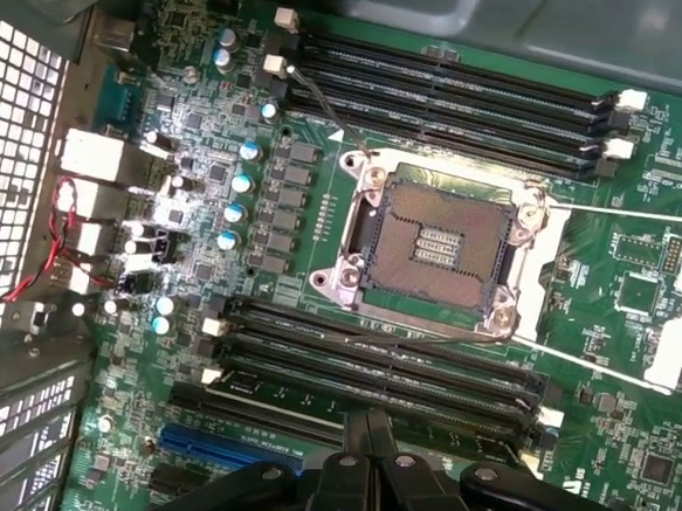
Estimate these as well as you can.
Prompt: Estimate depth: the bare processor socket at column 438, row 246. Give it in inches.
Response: 8.3 in.

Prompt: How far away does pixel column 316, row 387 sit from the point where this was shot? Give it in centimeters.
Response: Around 21.2 cm.

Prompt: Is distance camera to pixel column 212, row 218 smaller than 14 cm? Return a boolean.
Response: False

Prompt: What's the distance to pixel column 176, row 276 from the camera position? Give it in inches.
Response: Pixel column 176, row 276 sits about 8.5 in away.

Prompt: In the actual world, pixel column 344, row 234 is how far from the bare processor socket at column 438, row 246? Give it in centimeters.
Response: 4.3 cm

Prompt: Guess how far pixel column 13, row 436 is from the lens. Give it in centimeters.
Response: Depth: 17.3 cm.

